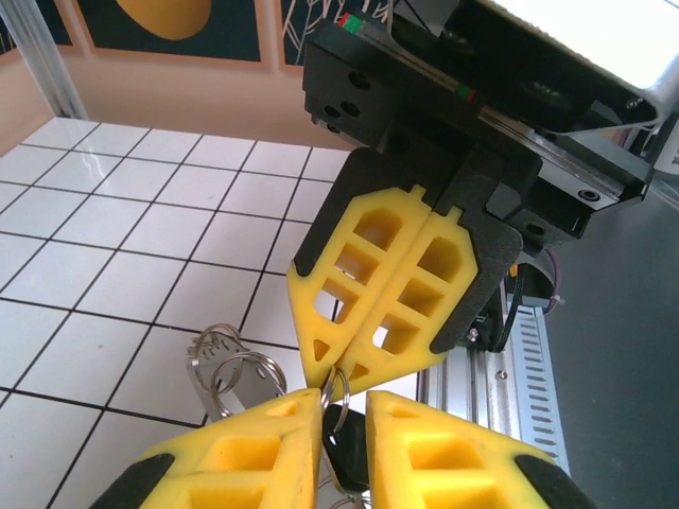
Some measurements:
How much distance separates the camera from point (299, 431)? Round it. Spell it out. Seven centimetres.
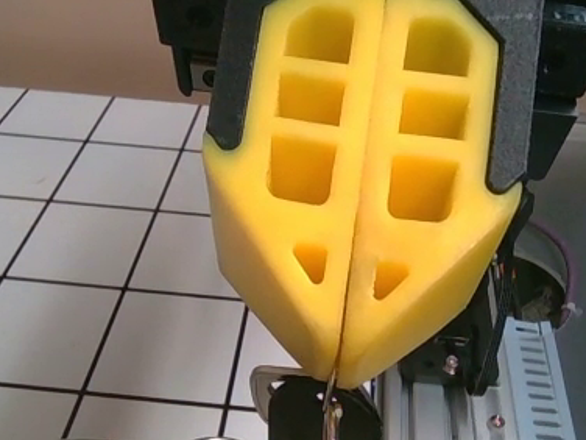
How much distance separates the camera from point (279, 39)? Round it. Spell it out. Ten centimetres.
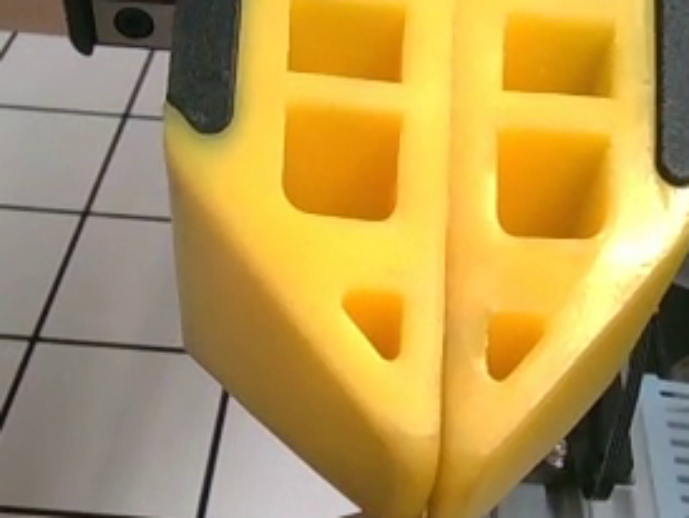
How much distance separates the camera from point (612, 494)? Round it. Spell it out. Forty-four centimetres.
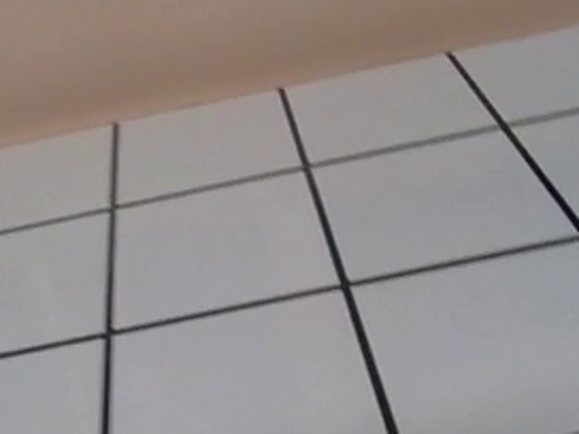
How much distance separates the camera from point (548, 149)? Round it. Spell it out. Forty-one centimetres.
